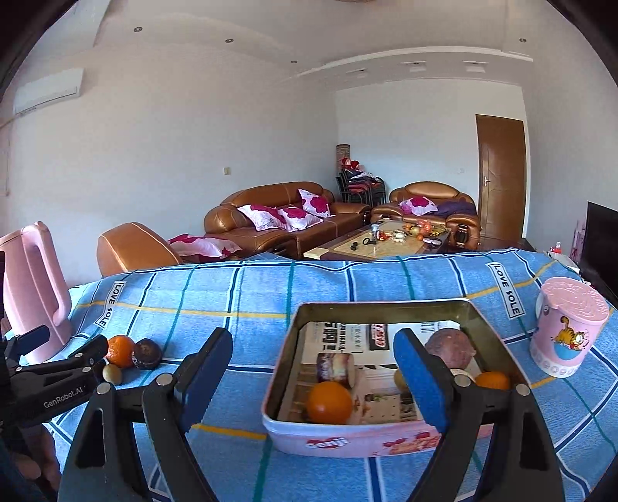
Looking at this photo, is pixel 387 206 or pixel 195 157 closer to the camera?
pixel 195 157

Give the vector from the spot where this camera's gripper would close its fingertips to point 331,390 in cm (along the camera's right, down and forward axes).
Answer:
(1.4, 5.8, 3.3)

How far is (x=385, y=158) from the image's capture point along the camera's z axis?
151.18 inches

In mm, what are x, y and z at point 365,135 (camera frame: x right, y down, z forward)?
(1012, -2444, 3886)

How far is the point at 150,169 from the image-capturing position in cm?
178.8

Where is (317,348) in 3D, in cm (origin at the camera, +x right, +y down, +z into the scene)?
(0.6, 9.0, 25.0)

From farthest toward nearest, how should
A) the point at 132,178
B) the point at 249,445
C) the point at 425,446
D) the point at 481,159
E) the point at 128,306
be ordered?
the point at 481,159, the point at 132,178, the point at 128,306, the point at 249,445, the point at 425,446

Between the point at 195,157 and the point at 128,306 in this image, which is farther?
the point at 195,157

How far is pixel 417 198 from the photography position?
10.329ft

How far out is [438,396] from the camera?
64 millimetres

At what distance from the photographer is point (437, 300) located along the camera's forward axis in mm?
243

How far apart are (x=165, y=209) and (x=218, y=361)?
8.138ft

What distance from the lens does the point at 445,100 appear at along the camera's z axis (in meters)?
2.85

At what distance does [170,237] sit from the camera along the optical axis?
212.8 centimetres

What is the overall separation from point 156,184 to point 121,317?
2209 mm

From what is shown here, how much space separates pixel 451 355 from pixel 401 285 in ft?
0.45

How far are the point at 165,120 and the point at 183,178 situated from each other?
0.70 m

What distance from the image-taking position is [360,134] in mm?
3933

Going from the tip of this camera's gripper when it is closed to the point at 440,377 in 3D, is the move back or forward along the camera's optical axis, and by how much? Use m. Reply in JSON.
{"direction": "back", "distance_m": 0.059}

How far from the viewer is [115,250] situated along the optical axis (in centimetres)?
86.7

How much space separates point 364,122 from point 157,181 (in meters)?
3.68

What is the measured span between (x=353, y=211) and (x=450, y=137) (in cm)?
223.8

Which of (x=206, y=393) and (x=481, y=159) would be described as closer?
(x=206, y=393)

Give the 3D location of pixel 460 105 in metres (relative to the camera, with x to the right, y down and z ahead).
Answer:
(2.525, -2.709, 2.733)

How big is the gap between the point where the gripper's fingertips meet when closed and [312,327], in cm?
14.5

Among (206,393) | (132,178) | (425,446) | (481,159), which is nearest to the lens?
(206,393)

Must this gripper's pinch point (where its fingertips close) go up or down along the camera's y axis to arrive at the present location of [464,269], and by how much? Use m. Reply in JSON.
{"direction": "up", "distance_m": 0.031}
